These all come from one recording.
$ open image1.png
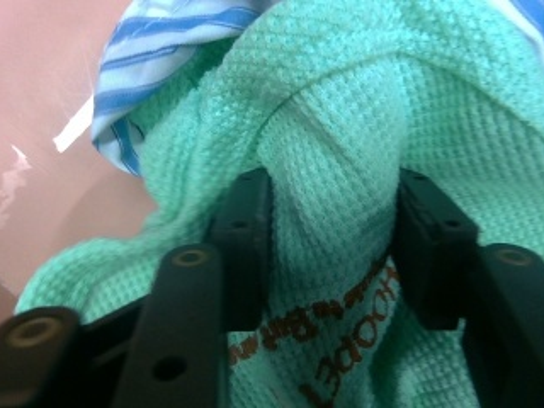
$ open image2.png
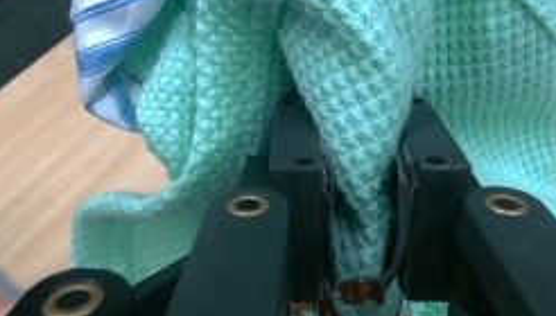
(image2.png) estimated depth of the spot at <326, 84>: 9 centimeters
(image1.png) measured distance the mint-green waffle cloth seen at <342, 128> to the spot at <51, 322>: 6 centimeters
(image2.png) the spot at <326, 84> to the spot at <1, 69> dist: 143 centimeters
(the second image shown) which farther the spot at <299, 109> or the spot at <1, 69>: the spot at <1, 69>
